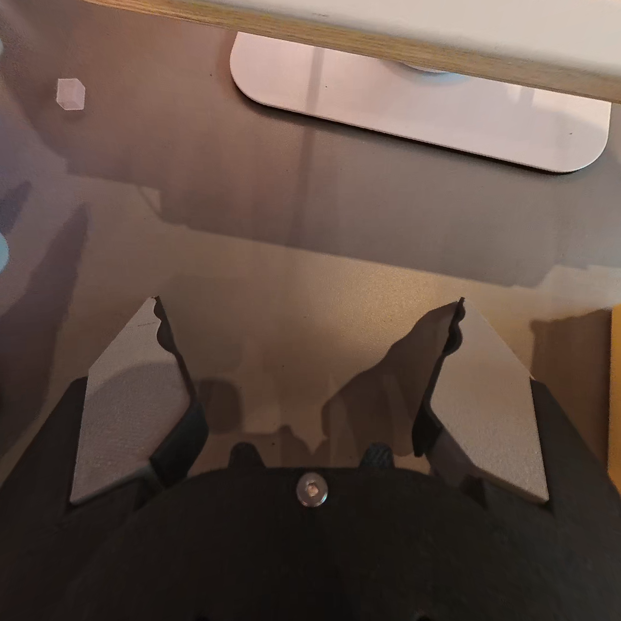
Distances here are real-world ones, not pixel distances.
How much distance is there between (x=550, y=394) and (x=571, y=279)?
110 mm

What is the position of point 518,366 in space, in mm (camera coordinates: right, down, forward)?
(67, 18, 83)

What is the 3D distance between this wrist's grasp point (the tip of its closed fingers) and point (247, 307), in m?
0.04

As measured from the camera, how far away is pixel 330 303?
140 millimetres

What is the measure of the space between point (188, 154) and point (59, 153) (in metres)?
0.07

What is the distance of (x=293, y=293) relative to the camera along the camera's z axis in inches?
5.55

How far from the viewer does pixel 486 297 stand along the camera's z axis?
0.14 metres

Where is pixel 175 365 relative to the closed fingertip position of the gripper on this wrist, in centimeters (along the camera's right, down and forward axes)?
(-4.2, 3.2, -7.1)

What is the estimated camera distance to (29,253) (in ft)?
0.46

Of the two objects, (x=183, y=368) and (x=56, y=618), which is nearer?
(x=56, y=618)

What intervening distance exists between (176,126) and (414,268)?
0.529 feet

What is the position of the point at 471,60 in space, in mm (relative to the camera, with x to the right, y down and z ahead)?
(42, -65, 68)

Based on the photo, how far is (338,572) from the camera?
0.132ft

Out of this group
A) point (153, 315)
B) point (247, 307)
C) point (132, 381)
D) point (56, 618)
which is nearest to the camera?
point (56, 618)

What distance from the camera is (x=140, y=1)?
0.07 m

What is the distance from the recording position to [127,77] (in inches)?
6.21

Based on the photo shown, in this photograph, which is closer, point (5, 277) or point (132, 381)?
point (132, 381)

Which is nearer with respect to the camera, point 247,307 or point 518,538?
point 518,538

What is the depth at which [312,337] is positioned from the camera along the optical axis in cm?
13.8

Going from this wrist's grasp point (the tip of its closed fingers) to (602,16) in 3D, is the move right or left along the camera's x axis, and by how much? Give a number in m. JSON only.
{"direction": "right", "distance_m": 0.061}

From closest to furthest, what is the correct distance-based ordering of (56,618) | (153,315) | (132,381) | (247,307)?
1. (56,618)
2. (132,381)
3. (153,315)
4. (247,307)

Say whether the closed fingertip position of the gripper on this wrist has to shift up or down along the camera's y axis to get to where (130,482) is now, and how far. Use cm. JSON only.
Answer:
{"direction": "down", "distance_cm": 5.0}

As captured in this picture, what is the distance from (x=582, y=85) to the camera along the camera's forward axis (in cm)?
6.9

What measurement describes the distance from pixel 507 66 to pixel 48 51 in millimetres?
249

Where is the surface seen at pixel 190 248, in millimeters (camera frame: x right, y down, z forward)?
(-66, -34, 144)

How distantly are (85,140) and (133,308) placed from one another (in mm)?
105
